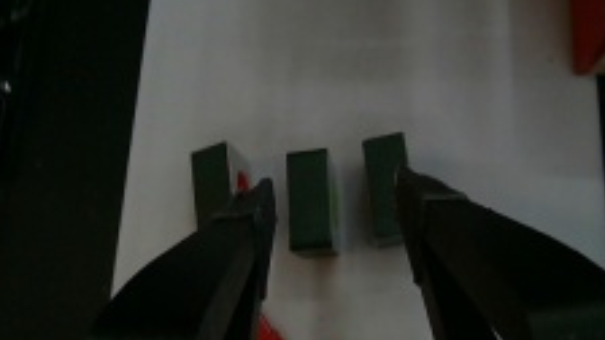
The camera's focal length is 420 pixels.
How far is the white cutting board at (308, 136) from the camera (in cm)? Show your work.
True size ≈ 25.4 cm
Opposite edges: (135, 115), (601, 173)
Size in pixels = √((601 − 135)² + (173 − 115)²) = 470 px
Depth = focal length × true size / size in pixels = 420 × 25.4 / 470 = 22.7 cm
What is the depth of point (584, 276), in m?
0.078
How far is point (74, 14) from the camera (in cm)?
26.4
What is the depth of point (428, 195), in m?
0.118
